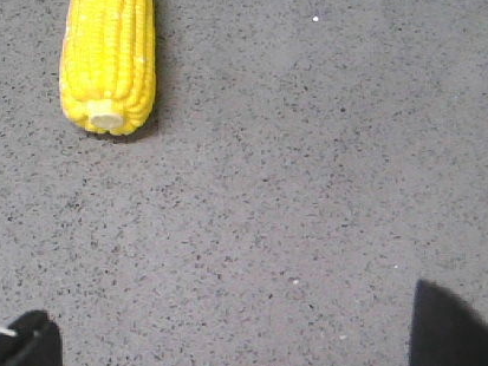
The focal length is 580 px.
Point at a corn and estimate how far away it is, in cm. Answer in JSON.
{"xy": [108, 27], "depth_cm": 31.7}
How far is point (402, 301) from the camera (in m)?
0.289
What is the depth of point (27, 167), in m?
0.317
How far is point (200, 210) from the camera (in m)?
0.310
